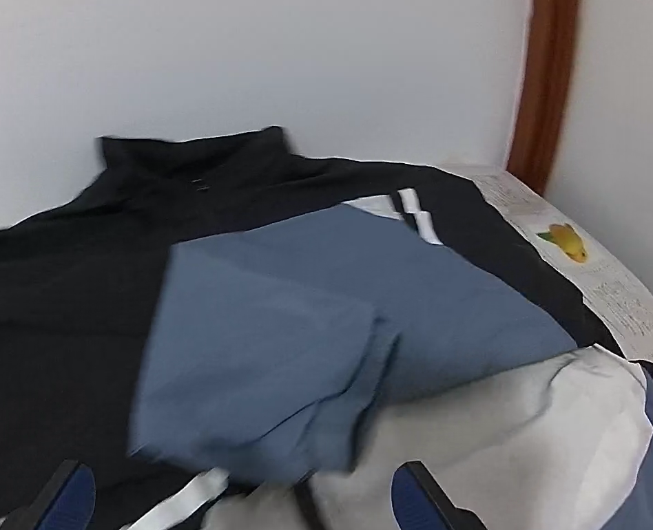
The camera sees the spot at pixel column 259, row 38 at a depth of 38 cm.
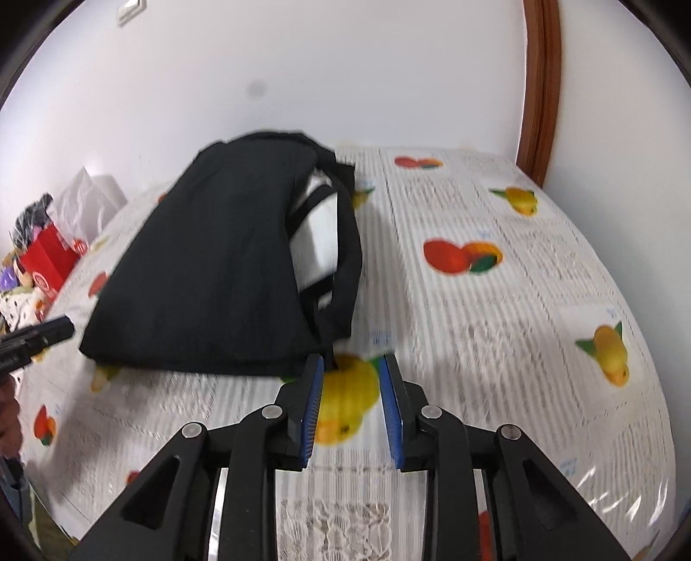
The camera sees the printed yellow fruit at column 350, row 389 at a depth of 17 cm.
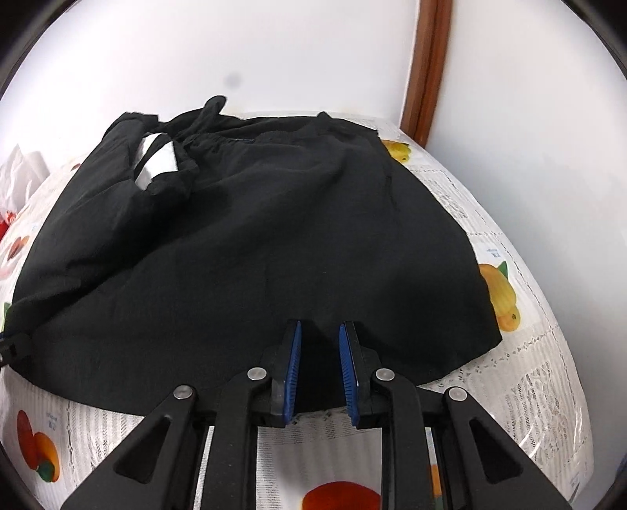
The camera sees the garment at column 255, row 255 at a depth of 15 cm.
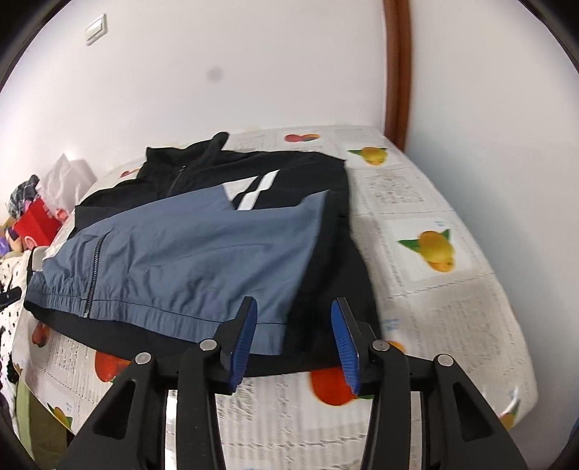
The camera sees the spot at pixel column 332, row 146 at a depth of 43 cm.
